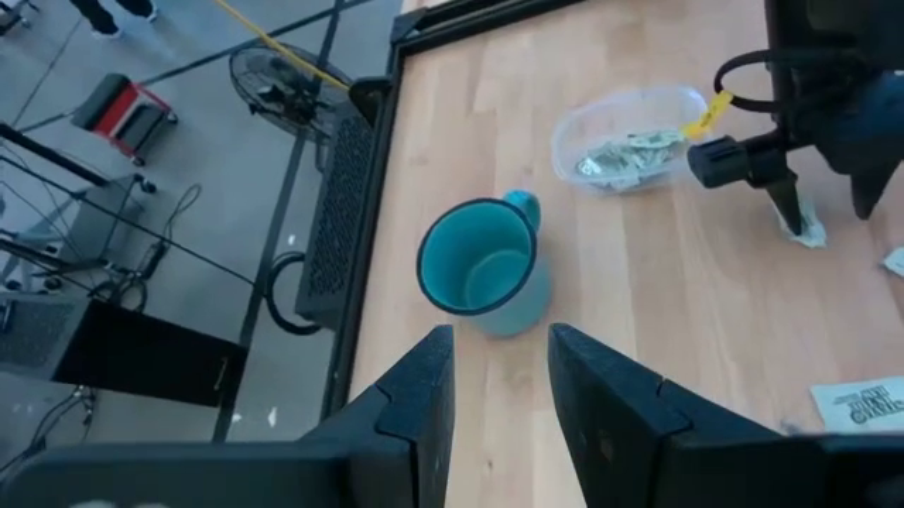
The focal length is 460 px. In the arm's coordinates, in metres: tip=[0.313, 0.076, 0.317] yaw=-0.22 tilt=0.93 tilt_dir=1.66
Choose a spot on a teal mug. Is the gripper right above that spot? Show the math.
Teal mug: pixel (483, 268)
Going straight down, the gripper lands at: (622, 467)
Gap right in the picture ≈ -0.106 m
Gap up in the picture ≈ 0.197 m
Picture right, in the arm's axes = (cos(yaw), sin(yaw)) = (cos(-0.22), sin(-0.22)) = (0.976, -0.218)
Picture up, in the arm's axes = (-sin(yaw), cos(yaw)) = (0.218, 0.976)
Move = gap right · picture right + gap up · picture up = -0.106 · (0.976, -0.218) + 0.197 · (0.218, 0.976) = (-0.061, 0.215) m
New position = tip + move = (0.313, 0.076) + (-0.061, 0.215) = (0.252, 0.291) m
Distance to move = √((-0.061)² + 0.215²) = 0.223 m
Lined up (within 0.02 m)? 0.223 ≥ 0.02, so no
